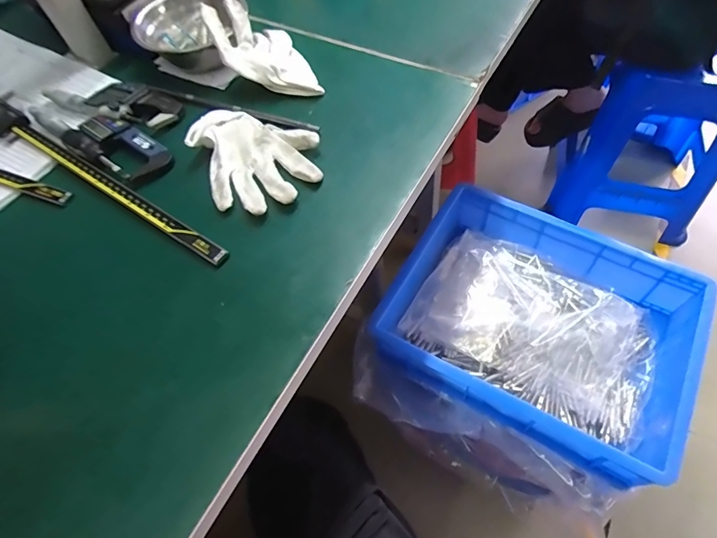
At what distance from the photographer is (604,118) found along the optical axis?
3.247ft

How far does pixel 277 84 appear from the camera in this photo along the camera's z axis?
496 millimetres

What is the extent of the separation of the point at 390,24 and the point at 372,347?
1.507ft

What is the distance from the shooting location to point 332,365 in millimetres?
783

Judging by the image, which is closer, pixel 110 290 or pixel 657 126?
pixel 110 290

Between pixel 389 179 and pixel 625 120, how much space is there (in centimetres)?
82.0

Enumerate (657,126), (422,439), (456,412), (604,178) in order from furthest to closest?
(657,126) → (604,178) → (422,439) → (456,412)

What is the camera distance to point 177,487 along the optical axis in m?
0.31

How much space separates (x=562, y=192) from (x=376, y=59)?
0.86 metres

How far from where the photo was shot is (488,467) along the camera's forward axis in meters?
0.68

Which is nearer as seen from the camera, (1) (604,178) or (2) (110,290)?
(2) (110,290)

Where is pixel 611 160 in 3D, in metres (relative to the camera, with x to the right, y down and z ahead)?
(0.627, -0.268, 1.021)

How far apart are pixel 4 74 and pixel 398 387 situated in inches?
23.88

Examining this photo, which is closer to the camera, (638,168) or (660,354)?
(660,354)

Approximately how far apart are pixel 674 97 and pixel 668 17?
0.578 feet

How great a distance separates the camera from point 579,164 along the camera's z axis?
3.601 feet

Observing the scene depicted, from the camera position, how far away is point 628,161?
1.31 metres

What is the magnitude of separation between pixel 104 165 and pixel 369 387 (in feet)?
1.35

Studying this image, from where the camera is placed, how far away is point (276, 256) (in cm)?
39.9

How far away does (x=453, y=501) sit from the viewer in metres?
0.88

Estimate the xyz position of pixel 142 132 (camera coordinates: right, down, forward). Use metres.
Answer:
(-0.218, -0.140, 0.478)

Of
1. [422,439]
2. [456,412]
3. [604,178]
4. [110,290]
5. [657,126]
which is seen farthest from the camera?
[657,126]

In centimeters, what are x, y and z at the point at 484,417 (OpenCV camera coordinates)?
(18.7, 21.9, 63.1)
